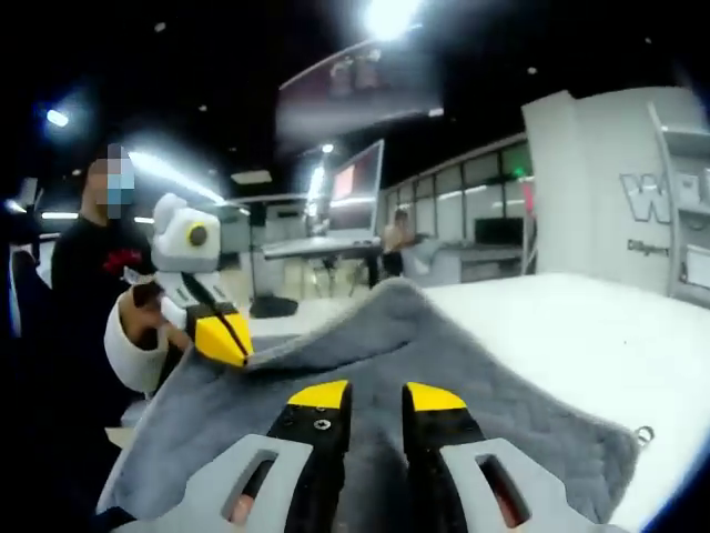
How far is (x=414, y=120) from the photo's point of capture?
1.514 feet

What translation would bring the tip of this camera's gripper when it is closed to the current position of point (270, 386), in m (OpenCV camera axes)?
(-0.103, 0.048, 0.060)

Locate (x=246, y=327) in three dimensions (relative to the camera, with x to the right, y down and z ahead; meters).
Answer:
(-0.115, 0.049, 0.197)

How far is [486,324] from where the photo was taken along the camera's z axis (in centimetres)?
34.2

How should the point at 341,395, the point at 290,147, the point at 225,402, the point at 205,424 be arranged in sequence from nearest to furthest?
the point at 341,395
the point at 205,424
the point at 225,402
the point at 290,147

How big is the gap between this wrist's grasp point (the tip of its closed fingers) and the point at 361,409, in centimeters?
6.9

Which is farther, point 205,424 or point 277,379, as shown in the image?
point 277,379

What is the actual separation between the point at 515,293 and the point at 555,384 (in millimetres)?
410

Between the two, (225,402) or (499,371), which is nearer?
(225,402)

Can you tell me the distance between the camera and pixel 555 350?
0.742ft

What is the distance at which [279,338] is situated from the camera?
0.32 meters

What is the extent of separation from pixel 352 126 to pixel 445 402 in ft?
2.10

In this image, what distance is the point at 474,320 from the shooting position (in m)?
0.37

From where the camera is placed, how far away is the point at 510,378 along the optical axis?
18.5 cm

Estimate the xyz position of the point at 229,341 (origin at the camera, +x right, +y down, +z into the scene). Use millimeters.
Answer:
(-116, 55, 164)

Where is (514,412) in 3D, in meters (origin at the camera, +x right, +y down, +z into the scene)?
(0.118, 0.112, 0.141)

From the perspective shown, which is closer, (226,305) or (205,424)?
(205,424)

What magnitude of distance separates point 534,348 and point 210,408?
369mm

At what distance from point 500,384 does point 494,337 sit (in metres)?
0.13

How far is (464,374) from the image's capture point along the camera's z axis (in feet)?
0.67

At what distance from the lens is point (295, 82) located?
0.59 meters

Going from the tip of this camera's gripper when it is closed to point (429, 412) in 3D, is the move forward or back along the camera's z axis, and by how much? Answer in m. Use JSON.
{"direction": "back", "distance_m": 0.050}

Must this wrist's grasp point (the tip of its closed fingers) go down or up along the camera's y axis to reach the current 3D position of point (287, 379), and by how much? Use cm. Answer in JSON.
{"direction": "down", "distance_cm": 4.4}

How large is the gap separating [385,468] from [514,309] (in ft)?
1.35

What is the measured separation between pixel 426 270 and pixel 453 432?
2.30 metres

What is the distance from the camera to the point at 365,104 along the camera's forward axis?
1.625ft

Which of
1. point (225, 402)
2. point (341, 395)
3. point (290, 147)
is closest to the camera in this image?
point (341, 395)
